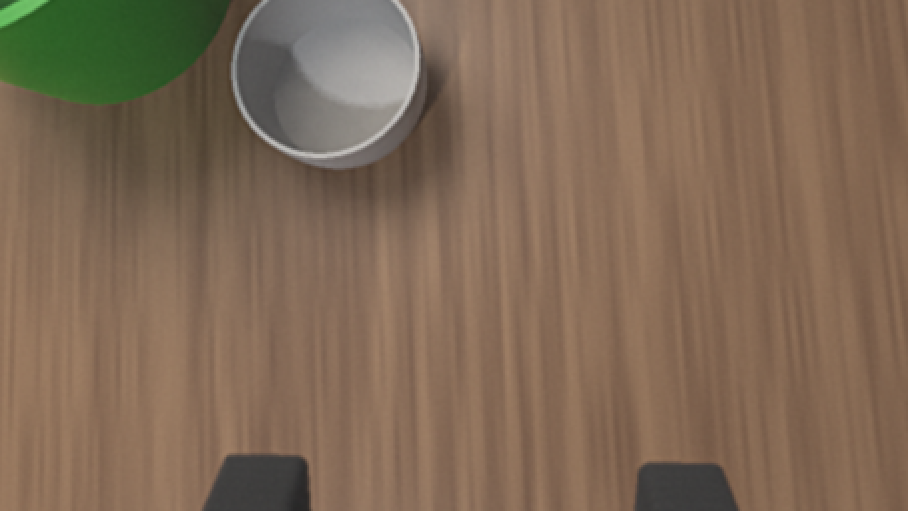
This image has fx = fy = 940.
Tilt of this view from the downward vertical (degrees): 12
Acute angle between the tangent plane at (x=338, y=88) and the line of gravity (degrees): 90
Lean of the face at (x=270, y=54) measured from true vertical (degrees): 11
